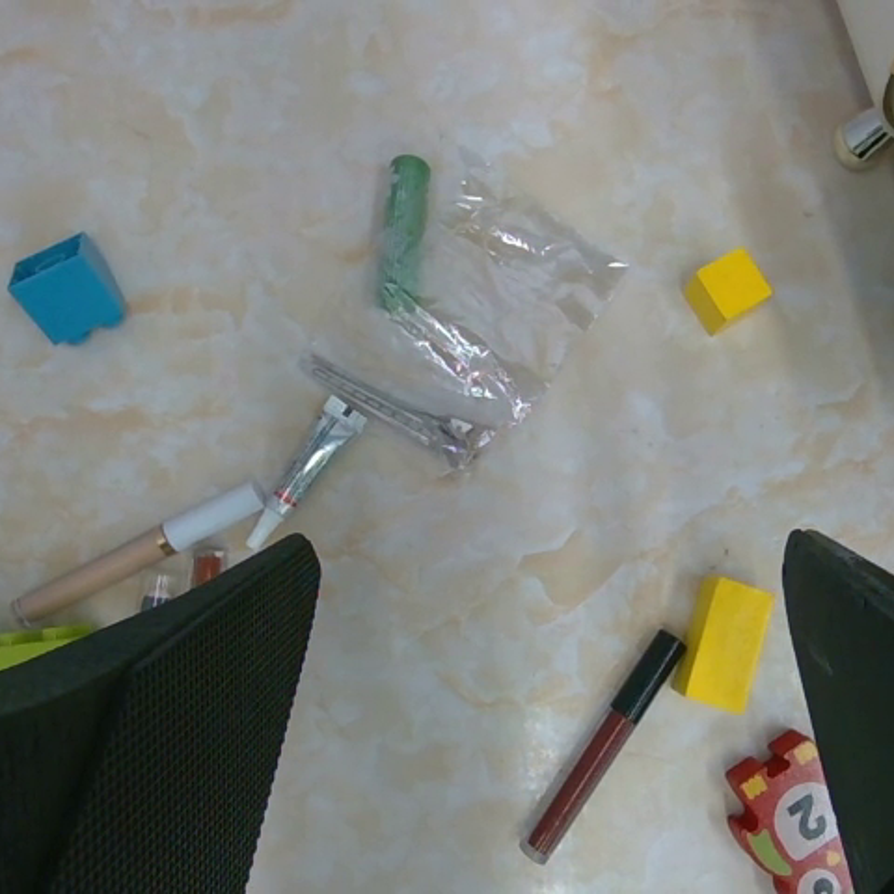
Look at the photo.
Would you mind estimating how wide the blue block is (centimetres)? Tell me briefly.
3.5 centimeters wide.
What is the depth value of the blue block (centimetres)? Tell me briefly.
Approximately 32.1 centimeters.
